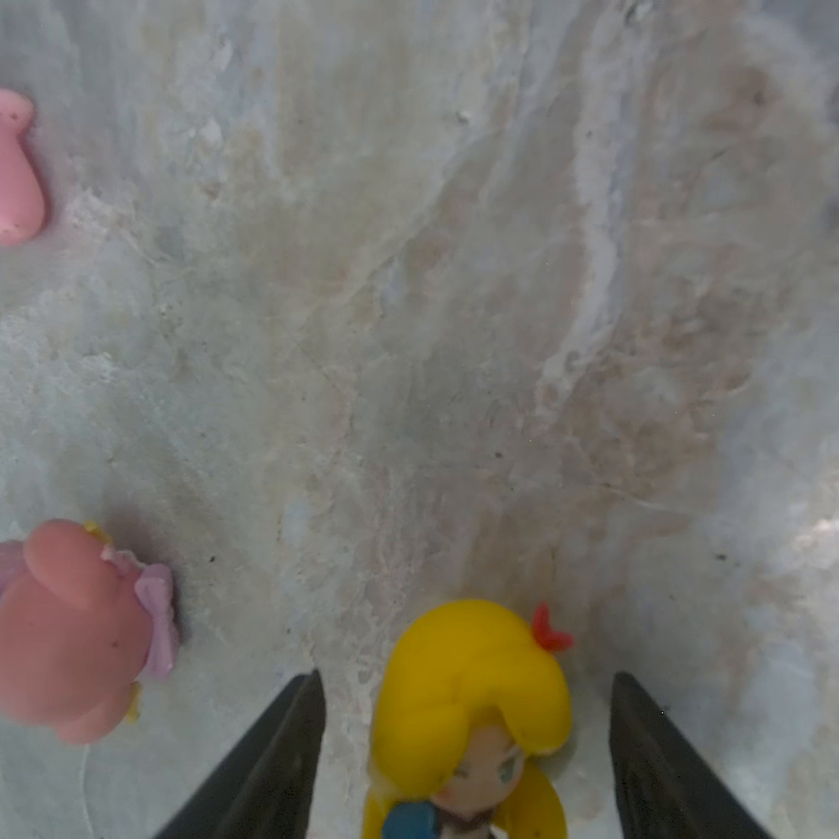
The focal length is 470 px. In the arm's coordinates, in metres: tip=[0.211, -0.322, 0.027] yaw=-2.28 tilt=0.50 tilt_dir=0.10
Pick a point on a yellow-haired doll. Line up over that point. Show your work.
Yellow-haired doll: at (475, 703)
Where the gripper would land: (464, 692)
Gap right in the picture ~ 0.008 m
Gap up in the picture ~ 0.011 m, ignoring height (the point only appears below the landing spot because of the viewpoint)
Picture right, in the arm's axes = (cos(yaw), sin(yaw)) = (cos(-2.28), sin(-2.28)) = (-0.651, -0.759)
Picture up, in the arm's axes = (-sin(yaw), cos(yaw)) = (0.759, -0.651)
Move = gap right * picture right + gap up * picture up = 0.008 * (-0.651, -0.759) + 0.011 * (0.759, -0.651) = (0.003, -0.013) m
New position = tip + move = (0.211, -0.322) + (0.003, -0.013) = (0.214, -0.335) m
Length of the move = sqrt(0.003**2 + (-0.013)**2) = 0.013 m
Lined up before moving (within 0.02 m)? 0.013 < 0.02, so yes
